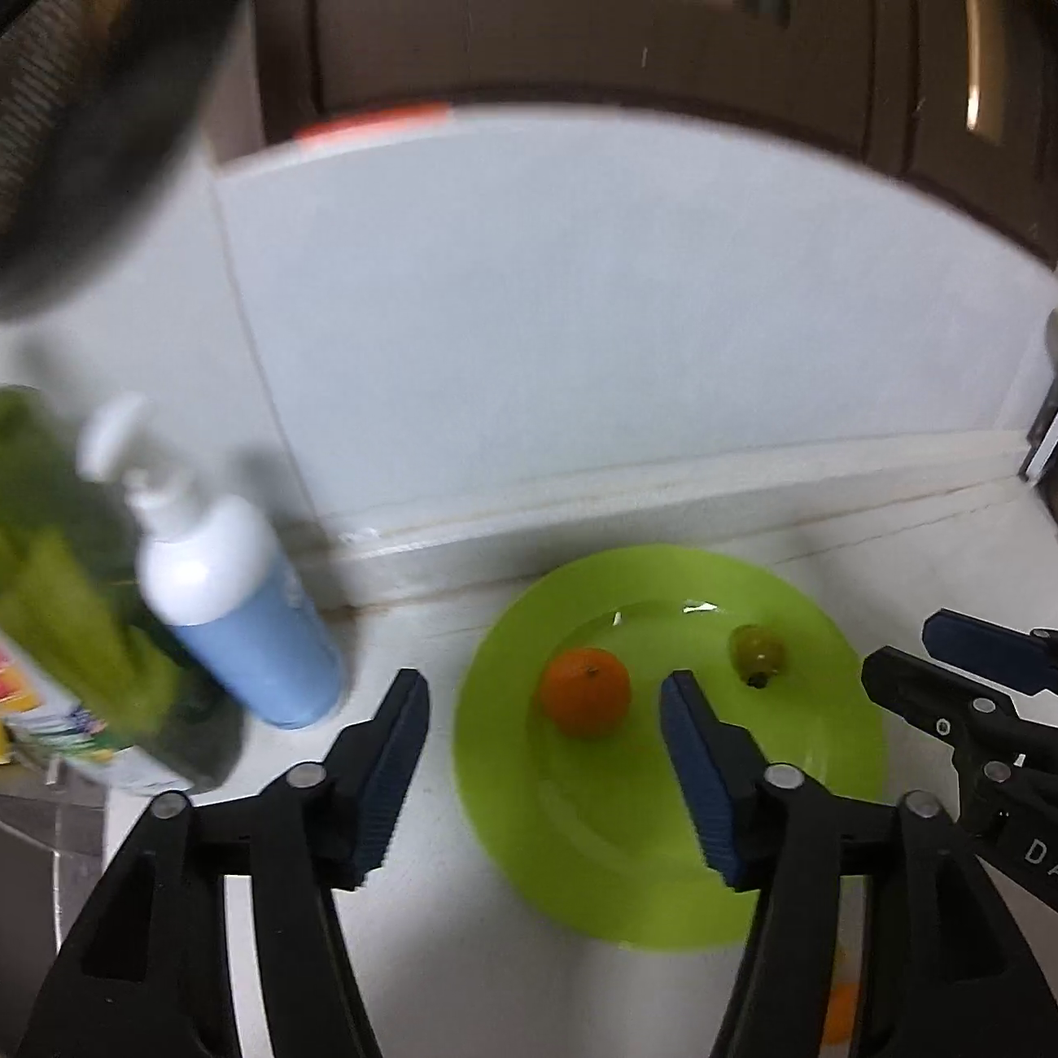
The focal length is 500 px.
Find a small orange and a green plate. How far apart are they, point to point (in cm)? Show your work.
Small orange: at (583, 692), depth ≈ 21.6 cm
Green plate: at (588, 828), depth ≈ 20.0 cm
Difference across the image ≈ 6.2 cm
Depth difference = 21.6 - 20.0 = 1.6 cm
Distance = √(difference across the image² + depth difference²) = √(6.2² + 1.6²) = 6.4 cm
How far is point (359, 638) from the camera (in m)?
0.277
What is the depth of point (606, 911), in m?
0.166
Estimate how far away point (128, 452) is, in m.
0.111
